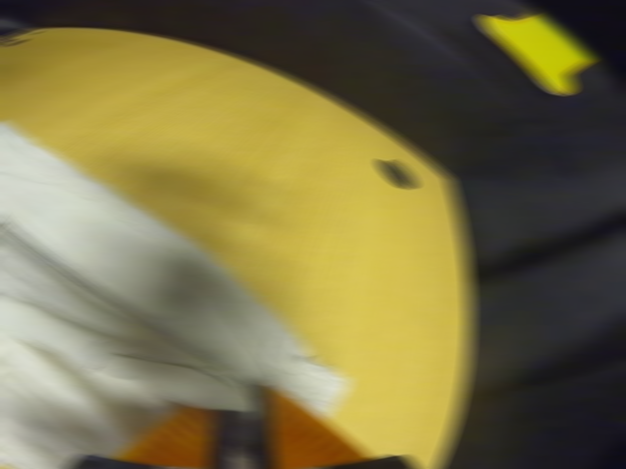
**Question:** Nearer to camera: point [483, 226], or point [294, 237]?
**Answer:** point [294, 237]

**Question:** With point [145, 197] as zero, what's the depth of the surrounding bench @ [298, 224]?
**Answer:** 5.5 centimeters

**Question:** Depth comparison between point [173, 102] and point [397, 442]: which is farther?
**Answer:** point [173, 102]

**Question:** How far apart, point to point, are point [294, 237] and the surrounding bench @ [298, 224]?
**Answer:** 1.6 centimeters

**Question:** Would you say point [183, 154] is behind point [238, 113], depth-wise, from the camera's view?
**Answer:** no

